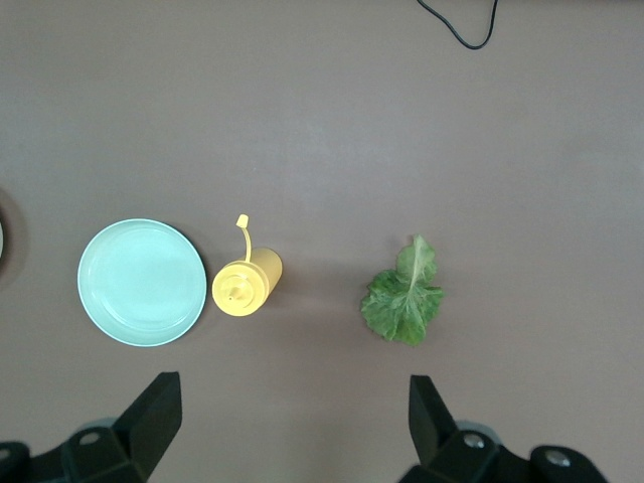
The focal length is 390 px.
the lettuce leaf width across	14 centimeters.
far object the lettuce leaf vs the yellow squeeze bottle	The lettuce leaf.
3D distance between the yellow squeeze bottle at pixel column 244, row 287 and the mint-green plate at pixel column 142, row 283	26 centimeters.
